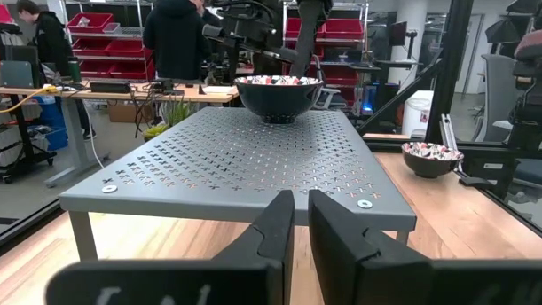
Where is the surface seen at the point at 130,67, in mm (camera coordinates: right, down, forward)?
(-2476, -1496, 5112)

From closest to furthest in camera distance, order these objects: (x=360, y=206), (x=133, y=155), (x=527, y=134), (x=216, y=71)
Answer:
1. (x=360, y=206)
2. (x=133, y=155)
3. (x=527, y=134)
4. (x=216, y=71)

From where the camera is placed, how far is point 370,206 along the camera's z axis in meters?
0.181

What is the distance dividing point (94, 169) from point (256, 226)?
323.7 cm

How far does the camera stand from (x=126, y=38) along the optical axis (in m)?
4.899

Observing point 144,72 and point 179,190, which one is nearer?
point 179,190

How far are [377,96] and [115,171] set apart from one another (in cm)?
453.2

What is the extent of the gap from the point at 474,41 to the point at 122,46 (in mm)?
5247

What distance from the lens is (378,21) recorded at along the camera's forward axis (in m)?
4.288

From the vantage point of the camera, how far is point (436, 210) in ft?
1.559

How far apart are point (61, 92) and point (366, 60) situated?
394.6 centimetres

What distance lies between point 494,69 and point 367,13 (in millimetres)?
3333

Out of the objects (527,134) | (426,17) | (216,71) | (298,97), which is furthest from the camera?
(426,17)

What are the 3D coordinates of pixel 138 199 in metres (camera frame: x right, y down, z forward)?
(-0.085, 0.031, 0.186)

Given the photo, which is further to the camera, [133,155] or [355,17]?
[355,17]

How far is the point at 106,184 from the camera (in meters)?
0.203

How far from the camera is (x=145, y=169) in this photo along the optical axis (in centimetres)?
22.7

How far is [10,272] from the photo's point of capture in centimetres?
33.2

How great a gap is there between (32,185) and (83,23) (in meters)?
3.424

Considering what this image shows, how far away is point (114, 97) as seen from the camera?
207.8 cm

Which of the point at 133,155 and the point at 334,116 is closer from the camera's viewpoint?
the point at 133,155

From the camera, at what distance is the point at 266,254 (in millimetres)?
61

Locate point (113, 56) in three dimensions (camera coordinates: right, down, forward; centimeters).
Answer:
(-265.6, -162.8, 489.4)
